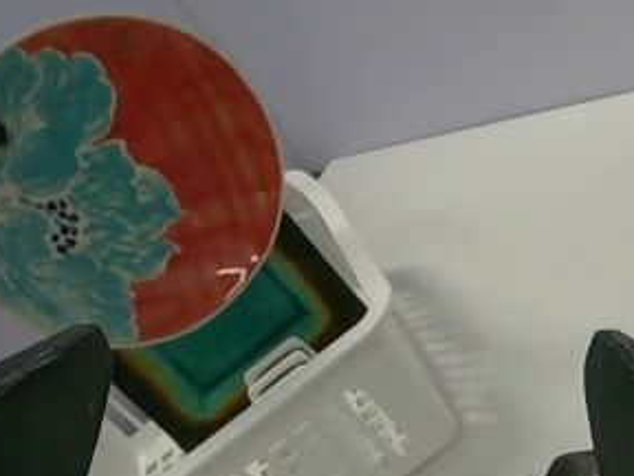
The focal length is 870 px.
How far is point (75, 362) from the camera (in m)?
0.135
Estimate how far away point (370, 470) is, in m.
0.602
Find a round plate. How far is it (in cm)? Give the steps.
Position in the image: (124, 212)
Endpoints: (9, 142), (274, 238)
Size in the image = sqrt((274 - 9)**2 + (238 - 142)**2) = 282 px
Actual size ~ 17.3 cm
Depth = focal length * actual size / size in the image = 870 * 17.3 / 282 = 53.4 cm
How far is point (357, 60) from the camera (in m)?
0.976
